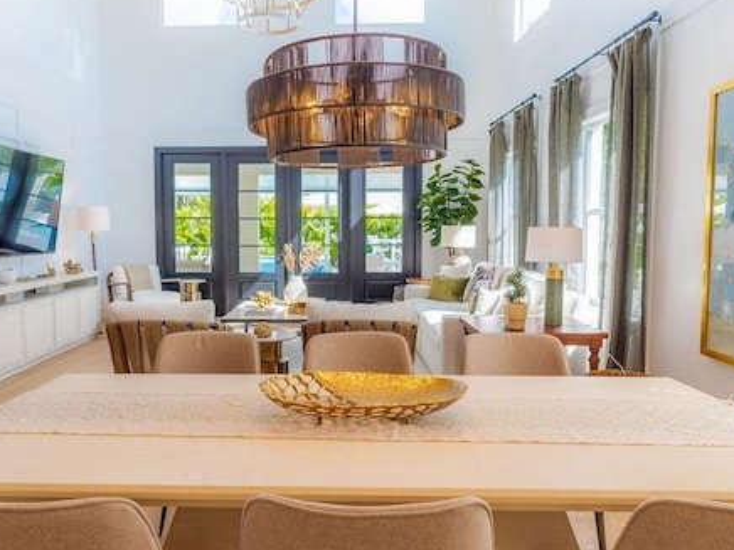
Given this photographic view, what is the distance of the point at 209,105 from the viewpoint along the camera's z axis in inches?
317

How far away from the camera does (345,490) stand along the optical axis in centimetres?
132

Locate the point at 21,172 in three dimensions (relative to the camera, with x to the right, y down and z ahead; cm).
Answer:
(-332, -98, 561)

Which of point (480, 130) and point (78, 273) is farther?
point (480, 130)

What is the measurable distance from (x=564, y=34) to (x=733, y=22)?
224 cm

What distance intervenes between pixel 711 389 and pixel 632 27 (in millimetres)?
2327

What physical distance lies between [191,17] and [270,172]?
2.31 meters

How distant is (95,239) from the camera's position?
754 centimetres

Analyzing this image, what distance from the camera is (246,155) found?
8.16m

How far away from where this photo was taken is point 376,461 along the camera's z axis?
149 centimetres

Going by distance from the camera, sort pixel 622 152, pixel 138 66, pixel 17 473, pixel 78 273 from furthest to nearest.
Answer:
pixel 138 66 > pixel 78 273 > pixel 622 152 > pixel 17 473

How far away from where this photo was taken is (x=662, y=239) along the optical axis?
3.93 meters

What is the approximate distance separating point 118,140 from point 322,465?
7.66 metres

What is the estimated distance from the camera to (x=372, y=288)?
8.45 meters

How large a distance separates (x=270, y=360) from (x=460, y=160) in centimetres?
472

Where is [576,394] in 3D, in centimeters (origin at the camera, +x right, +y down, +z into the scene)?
(73, 42, 220)

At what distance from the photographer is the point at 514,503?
52.6 inches

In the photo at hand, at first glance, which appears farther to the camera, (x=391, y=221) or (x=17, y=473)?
(x=391, y=221)

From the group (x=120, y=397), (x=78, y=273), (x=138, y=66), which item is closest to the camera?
(x=120, y=397)

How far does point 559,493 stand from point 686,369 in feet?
9.20

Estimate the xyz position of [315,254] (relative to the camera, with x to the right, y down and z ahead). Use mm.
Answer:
(-538, -210, 6276)

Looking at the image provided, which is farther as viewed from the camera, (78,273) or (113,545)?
(78,273)

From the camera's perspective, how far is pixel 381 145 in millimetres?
1887
